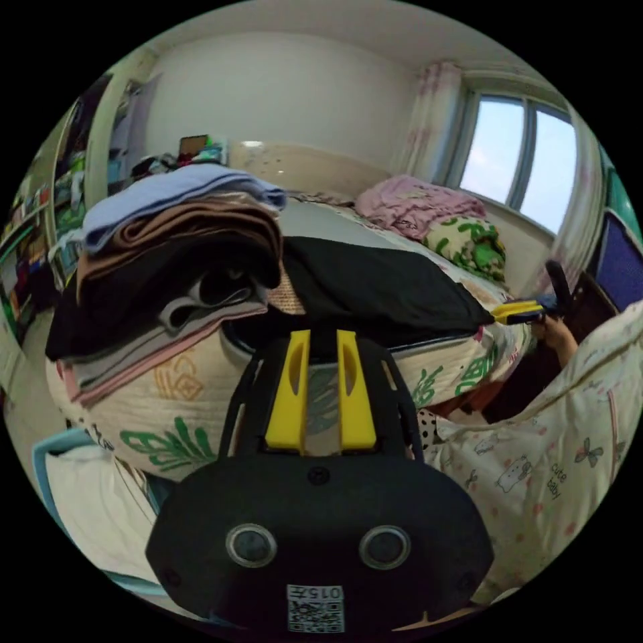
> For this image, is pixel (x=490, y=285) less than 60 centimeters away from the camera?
no
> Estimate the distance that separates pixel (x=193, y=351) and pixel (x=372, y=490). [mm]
281 millimeters
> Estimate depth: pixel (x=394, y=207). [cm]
143 centimeters
